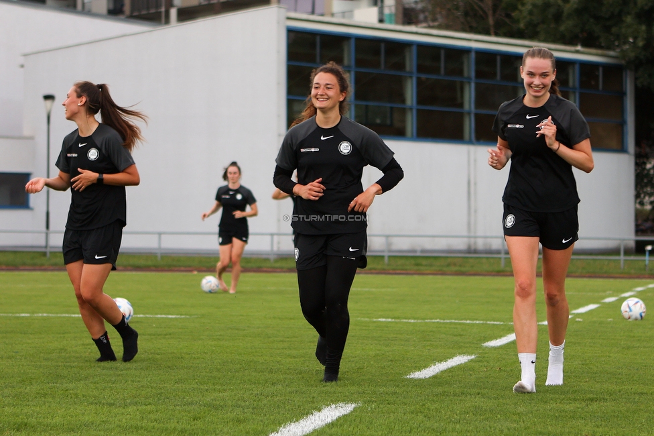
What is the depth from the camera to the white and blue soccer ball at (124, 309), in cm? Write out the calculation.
Edge pixels: (115, 297), (128, 321)
Physical size across the line of sight: about 30.3 cm
Size in the image = sqrt((128 - 115)^2 + (321 - 297)^2) = 27 px
Focal length: about 880 px
Depth = focal length * physical size / size in the image = 880 * 30.3 / 27 = 987.6 cm
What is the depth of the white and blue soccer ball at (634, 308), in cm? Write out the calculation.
Edge pixels: (620, 309), (646, 309)
Physical size across the line of sight: about 31.6 cm
Size in the image = 646 - 620 = 26 px
Depth = focal length * physical size / size in the image = 880 * 31.6 / 26 = 1069.5 cm
